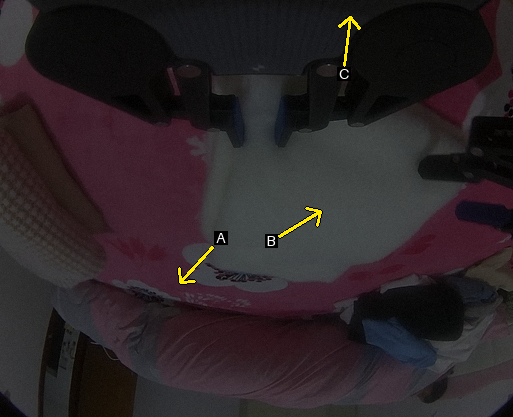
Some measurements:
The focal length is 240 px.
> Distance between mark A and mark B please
about 0.443 m
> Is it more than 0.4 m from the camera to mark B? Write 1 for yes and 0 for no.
0
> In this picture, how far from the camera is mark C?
about 0.035 m
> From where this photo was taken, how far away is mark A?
about 0.499 m
